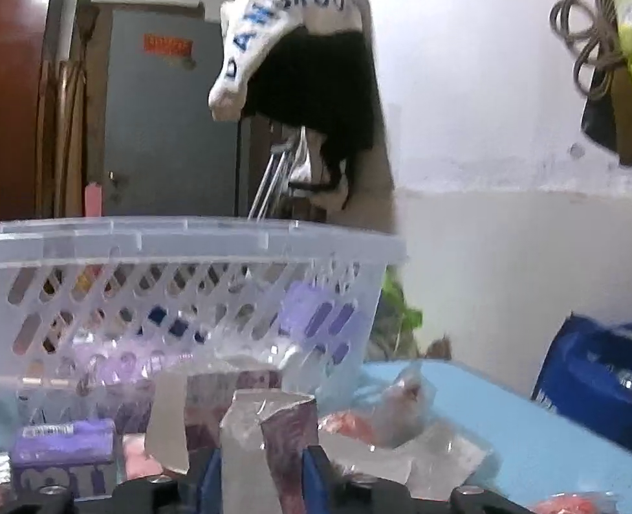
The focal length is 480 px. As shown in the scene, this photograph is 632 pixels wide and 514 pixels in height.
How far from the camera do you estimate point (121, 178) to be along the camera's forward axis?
246.0cm

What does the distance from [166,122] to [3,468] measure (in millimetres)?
2627

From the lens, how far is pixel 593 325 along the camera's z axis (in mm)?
688

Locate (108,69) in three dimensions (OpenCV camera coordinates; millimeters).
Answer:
(-1085, -1082, 2351)

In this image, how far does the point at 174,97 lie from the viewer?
2.53 metres

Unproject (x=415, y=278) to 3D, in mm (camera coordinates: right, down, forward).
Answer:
(257, 49, 1228)

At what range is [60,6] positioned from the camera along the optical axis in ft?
7.28

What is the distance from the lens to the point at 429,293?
117.7 centimetres

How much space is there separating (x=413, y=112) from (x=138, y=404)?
1.15m

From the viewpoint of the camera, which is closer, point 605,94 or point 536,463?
point 536,463

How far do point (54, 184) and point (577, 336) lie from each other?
2449 millimetres

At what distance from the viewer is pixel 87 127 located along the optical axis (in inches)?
96.91

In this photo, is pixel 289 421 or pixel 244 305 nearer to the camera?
pixel 289 421

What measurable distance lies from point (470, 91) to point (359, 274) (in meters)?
0.90

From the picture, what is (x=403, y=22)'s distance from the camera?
125.0 cm

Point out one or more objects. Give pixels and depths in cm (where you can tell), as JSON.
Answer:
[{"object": "purple box", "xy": [64, 462], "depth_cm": 16.7}, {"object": "blue table", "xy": [551, 439], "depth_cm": 31.3}, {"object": "clear plastic basket", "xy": [163, 303]}, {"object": "blue bag", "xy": [616, 381], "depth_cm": 57.5}]

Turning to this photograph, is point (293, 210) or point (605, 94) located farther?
point (293, 210)

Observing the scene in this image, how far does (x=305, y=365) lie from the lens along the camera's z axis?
0.942 ft
